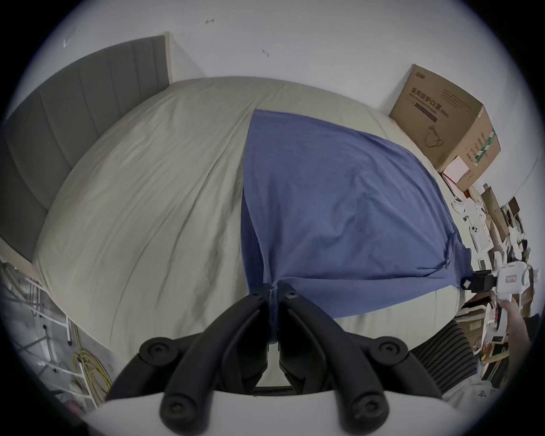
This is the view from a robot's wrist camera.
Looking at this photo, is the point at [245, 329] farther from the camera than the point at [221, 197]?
nope

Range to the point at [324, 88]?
76.5 centimeters

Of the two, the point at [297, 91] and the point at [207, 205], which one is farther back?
the point at [297, 91]

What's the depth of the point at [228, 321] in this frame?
6.4 centimeters

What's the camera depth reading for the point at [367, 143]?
38.4 centimeters

